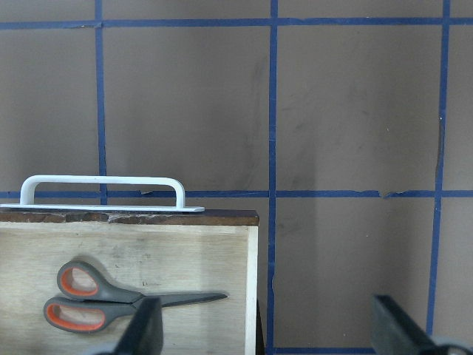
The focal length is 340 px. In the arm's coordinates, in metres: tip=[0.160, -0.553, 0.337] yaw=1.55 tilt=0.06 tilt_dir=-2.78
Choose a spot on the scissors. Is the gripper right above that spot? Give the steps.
Scissors: at (111, 299)
Where the gripper would land: (255, 231)
Gap right in the image: about -0.160 m
Gap up in the image: about -0.083 m
Image right, in the arm's axes = (cos(yaw), sin(yaw)) = (cos(1.55), sin(1.55)) = (0.021, 1.000)
Image up, in the arm's axes = (-sin(yaw), cos(yaw)) = (-1.000, 0.021)
Move = gap right * image right + gap up * image up = -0.160 * (0.021, 1.000) + (-0.083) * (-1.000, 0.021) = (0.080, -0.162) m
Goal = tip + move = (0.160, -0.553) + (0.080, -0.162) = (0.240, -0.715) m
Length of the move = sqrt(0.080^2 + (-0.162)^2) = 0.181 m
Lined up (within 0.02 m)? 0.181 >= 0.02, so no
